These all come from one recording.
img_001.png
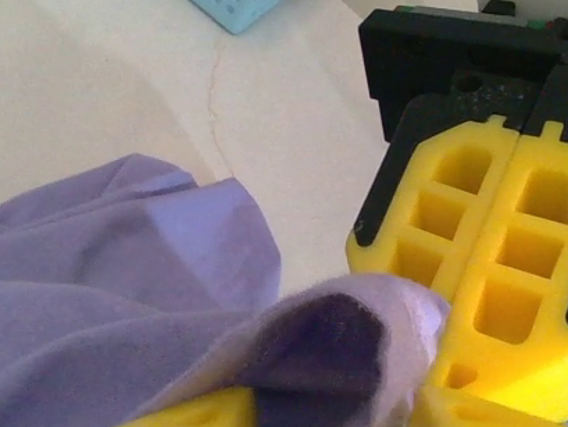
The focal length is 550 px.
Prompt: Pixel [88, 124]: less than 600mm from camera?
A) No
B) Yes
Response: B

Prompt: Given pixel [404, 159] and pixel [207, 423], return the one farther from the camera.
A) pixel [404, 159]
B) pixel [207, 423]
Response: A

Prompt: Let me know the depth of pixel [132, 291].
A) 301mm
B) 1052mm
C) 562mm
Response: A

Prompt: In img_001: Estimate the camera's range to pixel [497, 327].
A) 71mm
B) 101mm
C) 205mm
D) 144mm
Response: B

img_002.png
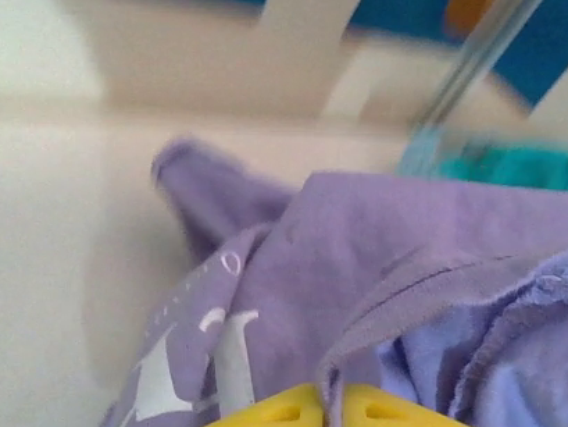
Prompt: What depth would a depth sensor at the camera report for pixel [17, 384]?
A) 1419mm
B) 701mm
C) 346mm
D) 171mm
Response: C

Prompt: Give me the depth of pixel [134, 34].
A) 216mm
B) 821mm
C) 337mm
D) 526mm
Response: D

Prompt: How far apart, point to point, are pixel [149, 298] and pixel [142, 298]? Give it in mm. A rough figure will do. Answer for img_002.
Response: 5mm

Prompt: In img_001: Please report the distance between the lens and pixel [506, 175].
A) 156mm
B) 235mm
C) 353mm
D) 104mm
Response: D

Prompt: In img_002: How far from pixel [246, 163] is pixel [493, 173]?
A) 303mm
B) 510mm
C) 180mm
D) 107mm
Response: A

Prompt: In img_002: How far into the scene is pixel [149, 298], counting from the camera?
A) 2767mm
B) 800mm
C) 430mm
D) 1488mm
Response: C

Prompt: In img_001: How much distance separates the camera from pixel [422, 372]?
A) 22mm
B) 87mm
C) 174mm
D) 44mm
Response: B

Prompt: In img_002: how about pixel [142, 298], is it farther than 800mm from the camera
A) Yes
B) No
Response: B

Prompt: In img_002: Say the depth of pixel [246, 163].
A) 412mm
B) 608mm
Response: B

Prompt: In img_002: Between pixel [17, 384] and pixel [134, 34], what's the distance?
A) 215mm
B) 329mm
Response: B

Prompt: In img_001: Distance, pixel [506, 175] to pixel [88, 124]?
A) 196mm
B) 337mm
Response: B

